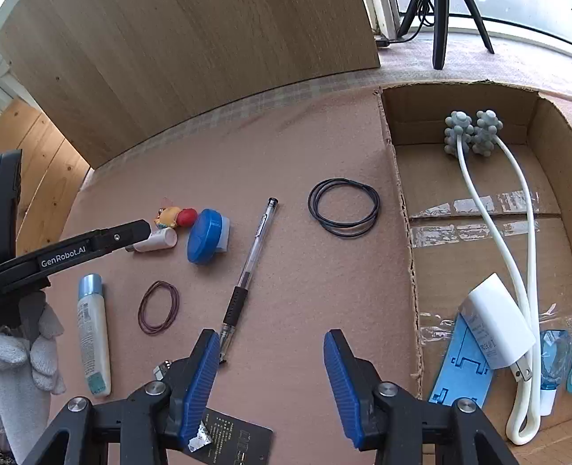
What's the spatial distance between the point at 272,145 and the point at 284,319?
A: 0.091 m B: 0.064 m C: 0.129 m D: 0.183 m

D

How far is the point at 272,145 from where the picture was taken?
A: 0.285 m B: 0.606 m

A

Not the pixel distance, the real one: how far is the point at 65,329 from the point at 155,275?
A: 0.420 m B: 0.292 m C: 0.203 m

C

The point at 298,367 is how far from the point at 434,300?
A: 0.057 m B: 0.104 m C: 0.191 m D: 0.348 m

B

Tell me the distance between the camera and the point at 236,60.
A: 0.314 m B: 0.159 m

A

Determine whether the point at 434,300 is located at a distance greater than 0.3 m from the camera.
A: Yes B: No

B

Hey, which is nearer the camera, the point at 65,329 or the point at 284,319?
A: the point at 284,319 B: the point at 65,329

A

